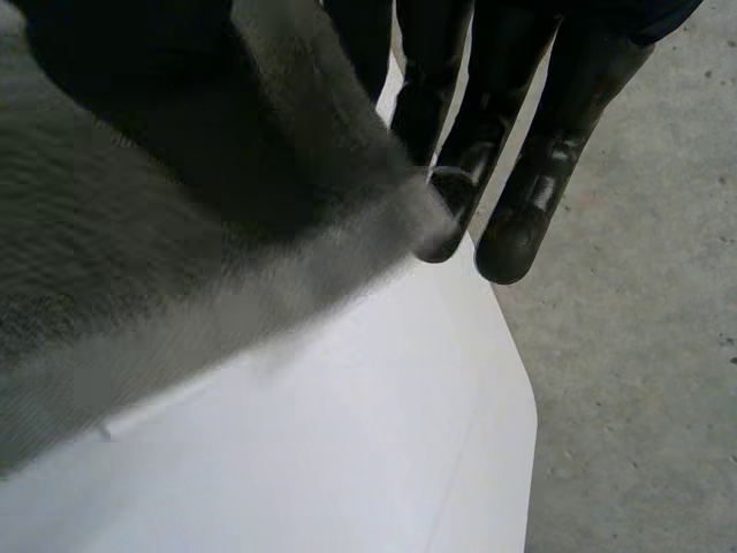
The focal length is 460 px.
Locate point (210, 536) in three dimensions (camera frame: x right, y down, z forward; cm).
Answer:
(-5.2, 8.8, 15.0)

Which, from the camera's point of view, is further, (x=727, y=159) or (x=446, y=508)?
(x=727, y=159)

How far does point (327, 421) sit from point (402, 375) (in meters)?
0.086

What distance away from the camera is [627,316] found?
1.655ft

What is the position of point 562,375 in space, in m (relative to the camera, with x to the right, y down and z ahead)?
(0.243, 0.125, 0.553)

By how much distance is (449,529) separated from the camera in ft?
0.919

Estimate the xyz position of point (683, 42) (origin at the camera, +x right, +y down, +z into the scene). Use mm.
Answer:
(295, -213, 415)

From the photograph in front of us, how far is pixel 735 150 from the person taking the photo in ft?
1.389

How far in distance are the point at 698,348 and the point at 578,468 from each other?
21.4 centimetres

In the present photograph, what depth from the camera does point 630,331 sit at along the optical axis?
507 mm

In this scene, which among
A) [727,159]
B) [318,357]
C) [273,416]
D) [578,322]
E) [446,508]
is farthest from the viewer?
[578,322]

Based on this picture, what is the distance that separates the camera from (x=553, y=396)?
0.566 metres

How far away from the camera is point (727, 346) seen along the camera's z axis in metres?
0.474

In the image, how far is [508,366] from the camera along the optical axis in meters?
0.515

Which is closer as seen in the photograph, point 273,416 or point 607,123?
point 273,416

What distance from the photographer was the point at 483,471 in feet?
1.154

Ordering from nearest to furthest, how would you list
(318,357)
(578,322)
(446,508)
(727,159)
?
(318,357)
(446,508)
(727,159)
(578,322)

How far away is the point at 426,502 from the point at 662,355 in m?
0.380

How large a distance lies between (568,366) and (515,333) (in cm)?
7.3

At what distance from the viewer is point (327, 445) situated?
0.209 m

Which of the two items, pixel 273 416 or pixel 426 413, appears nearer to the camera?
pixel 273 416

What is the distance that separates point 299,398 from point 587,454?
1.680ft

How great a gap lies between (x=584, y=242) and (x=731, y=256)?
0.135 metres
